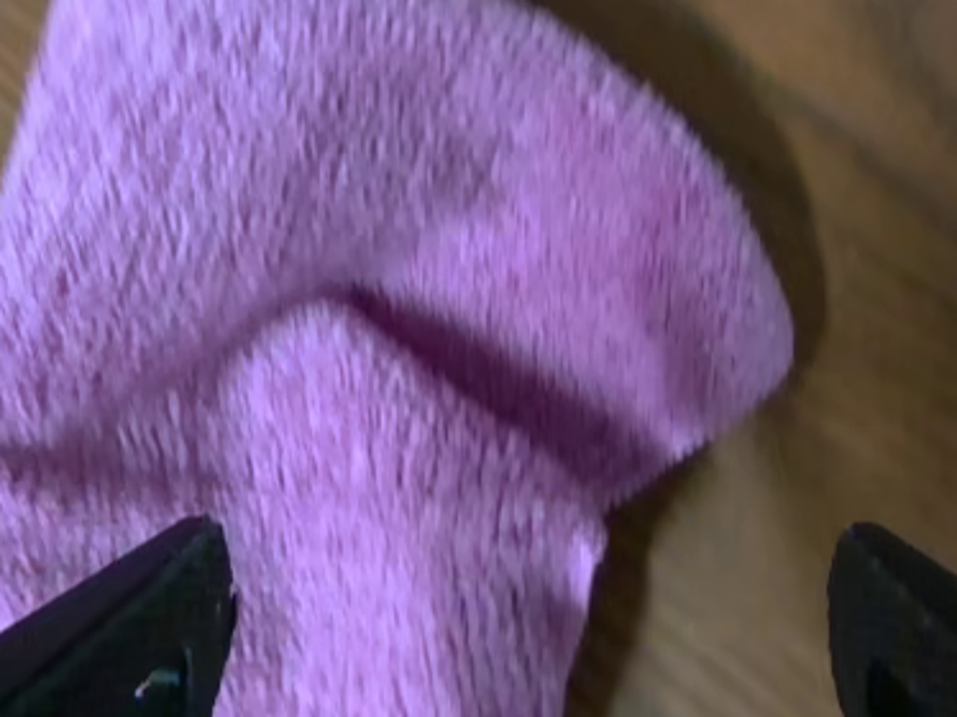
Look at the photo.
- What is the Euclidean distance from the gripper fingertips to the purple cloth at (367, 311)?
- Distance from the claw tips to the purple cloth at (367, 311) is estimated at 9.2 centimeters.
